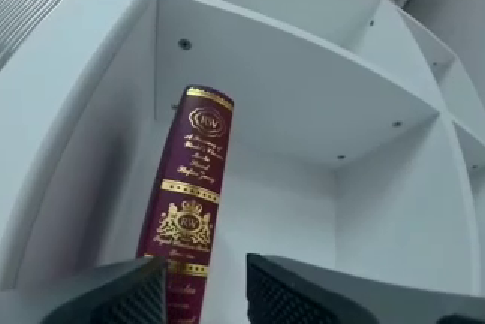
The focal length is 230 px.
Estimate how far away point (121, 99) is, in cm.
18.6
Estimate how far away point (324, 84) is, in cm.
25.1
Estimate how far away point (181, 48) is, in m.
0.25
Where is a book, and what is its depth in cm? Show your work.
Position in the image: (184, 200)
Edges: (141, 239), (209, 250)
Apparent span = sqrt((209 - 141)**2 + (250 - 239)**2) = 69 px
True span ~ 4.3 cm
Depth = focal length * true span / apparent span = 230 * 4.3 / 69 = 14.3 cm
